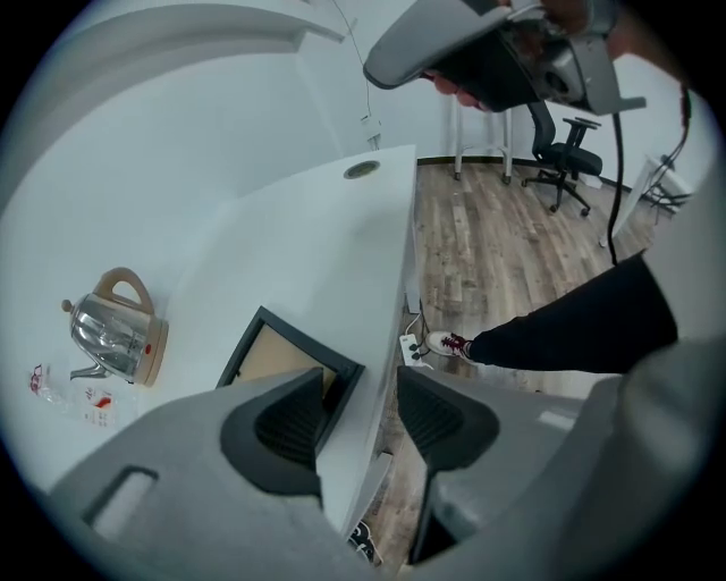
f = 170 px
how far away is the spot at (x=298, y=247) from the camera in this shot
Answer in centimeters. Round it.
21cm.
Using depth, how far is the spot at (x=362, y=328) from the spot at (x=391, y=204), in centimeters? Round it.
15cm.
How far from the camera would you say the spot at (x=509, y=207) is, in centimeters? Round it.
103cm.
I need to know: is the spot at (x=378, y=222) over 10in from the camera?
No.
